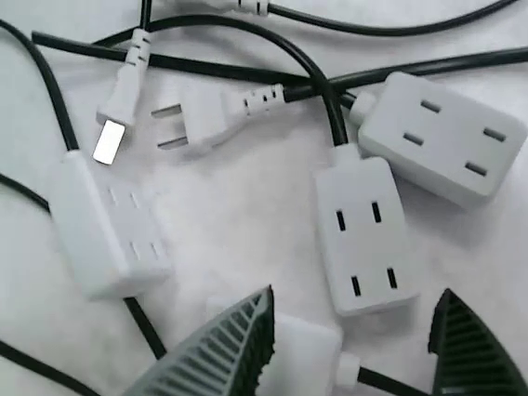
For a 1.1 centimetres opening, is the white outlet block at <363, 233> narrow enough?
No
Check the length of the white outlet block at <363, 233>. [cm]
About 5.4 centimetres, I think.
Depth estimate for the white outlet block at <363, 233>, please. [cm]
I'd estimate 13.7 centimetres.
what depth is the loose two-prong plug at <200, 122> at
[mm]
That's 144 millimetres.
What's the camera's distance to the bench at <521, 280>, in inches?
The bench at <521, 280> sits about 5.4 inches away.
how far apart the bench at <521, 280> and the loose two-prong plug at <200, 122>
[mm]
Approximately 118 millimetres.
